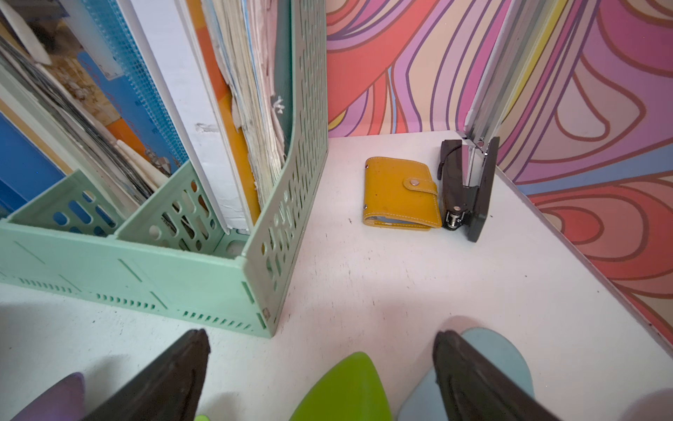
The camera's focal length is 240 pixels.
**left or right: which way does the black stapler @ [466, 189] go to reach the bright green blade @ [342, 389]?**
left

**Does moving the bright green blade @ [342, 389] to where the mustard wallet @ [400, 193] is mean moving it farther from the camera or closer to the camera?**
farther

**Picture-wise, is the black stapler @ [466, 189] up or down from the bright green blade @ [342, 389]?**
up

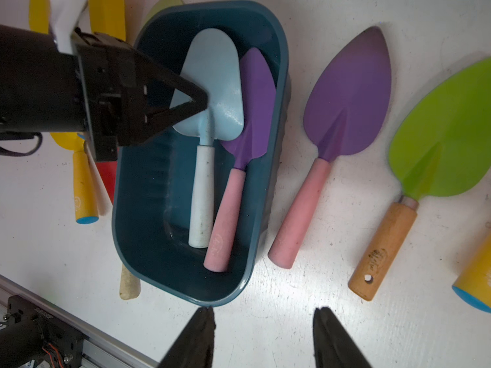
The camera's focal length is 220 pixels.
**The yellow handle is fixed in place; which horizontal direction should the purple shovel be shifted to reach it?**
right

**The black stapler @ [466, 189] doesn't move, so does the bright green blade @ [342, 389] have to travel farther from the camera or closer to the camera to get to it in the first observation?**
farther

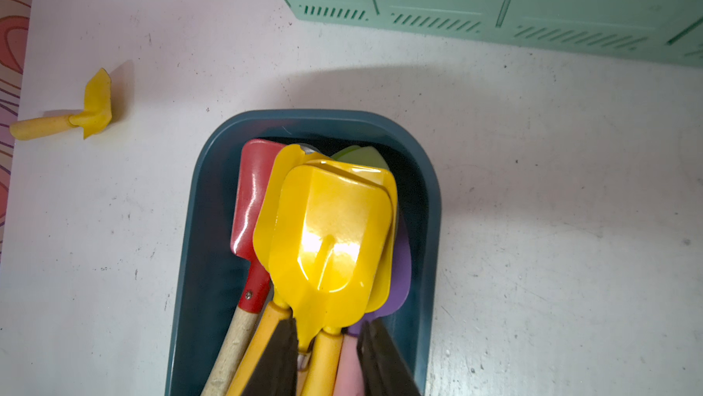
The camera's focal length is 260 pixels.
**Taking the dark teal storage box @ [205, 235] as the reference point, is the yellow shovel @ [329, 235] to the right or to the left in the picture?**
right

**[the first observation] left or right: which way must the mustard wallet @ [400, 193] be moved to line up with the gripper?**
left

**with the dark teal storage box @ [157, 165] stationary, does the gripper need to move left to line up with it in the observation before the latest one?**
Yes

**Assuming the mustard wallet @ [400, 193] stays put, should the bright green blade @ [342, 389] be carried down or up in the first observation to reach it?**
up

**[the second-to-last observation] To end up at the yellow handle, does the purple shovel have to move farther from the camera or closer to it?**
closer

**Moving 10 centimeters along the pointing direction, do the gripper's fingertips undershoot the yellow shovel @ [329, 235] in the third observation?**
No

